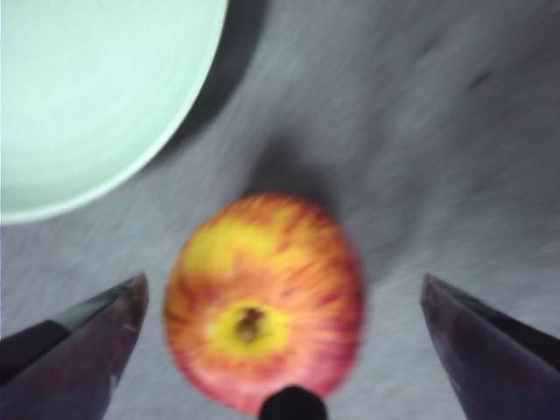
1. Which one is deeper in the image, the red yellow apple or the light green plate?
The light green plate
